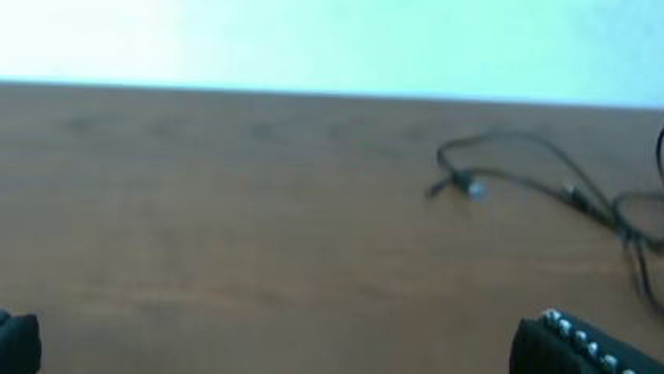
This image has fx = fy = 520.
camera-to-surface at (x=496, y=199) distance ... 0.57 metres
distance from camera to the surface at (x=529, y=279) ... 0.48 metres
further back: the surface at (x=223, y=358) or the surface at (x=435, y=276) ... The surface at (x=435, y=276)
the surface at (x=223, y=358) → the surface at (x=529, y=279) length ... 0.28 metres
